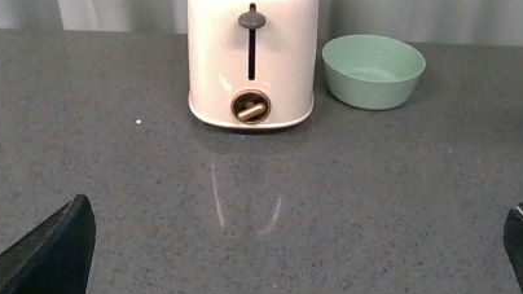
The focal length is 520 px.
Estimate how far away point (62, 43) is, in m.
0.745
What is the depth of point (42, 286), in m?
0.080
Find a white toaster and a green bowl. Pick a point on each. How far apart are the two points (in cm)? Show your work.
White toaster: at (254, 17), depth: about 44.7 cm
Green bowl: at (372, 69), depth: about 66.2 cm
Difference across the image: about 15.6 cm
Depth difference = 66.2 - 44.7 = 21.5 cm
Total distance = sqrt(difference across the image^2 + depth difference^2) = sqrt(15.6^2 + 21.5^2) = 26.6 cm
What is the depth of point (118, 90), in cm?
62.9
